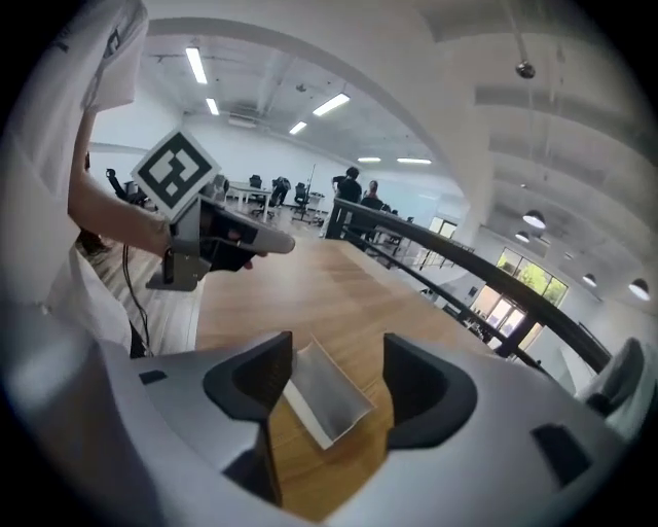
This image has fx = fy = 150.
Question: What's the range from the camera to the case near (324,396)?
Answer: About 8.0 inches.

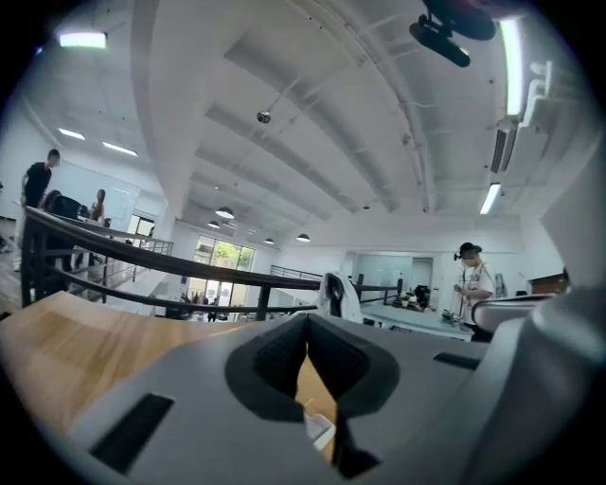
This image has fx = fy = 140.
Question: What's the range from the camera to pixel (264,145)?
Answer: About 108.6 inches.

